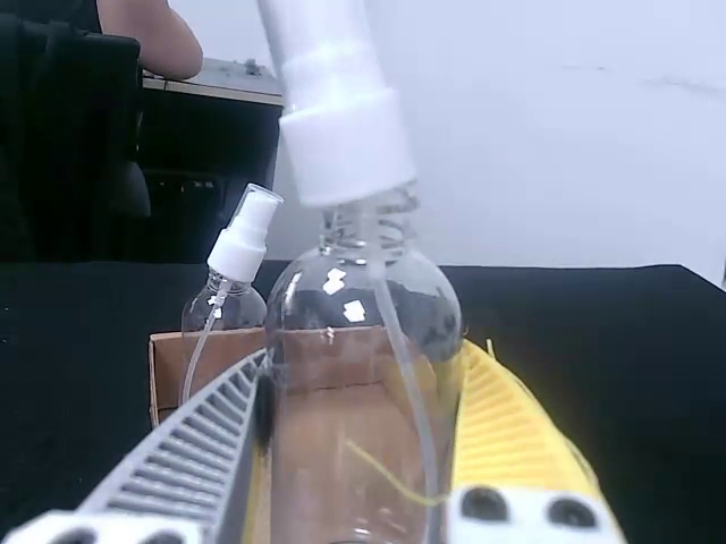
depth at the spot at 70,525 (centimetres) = 7
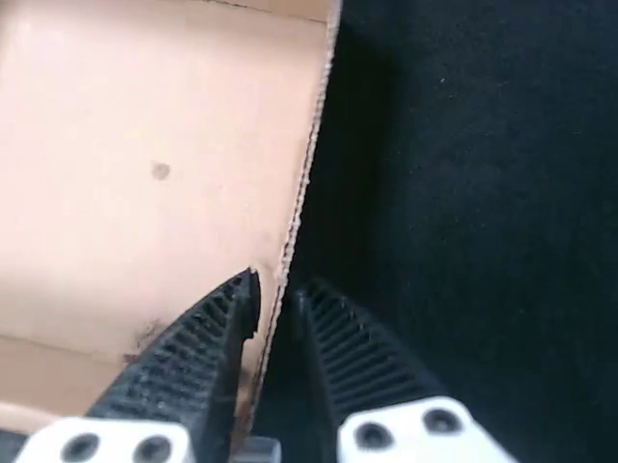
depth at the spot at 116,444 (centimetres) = 7
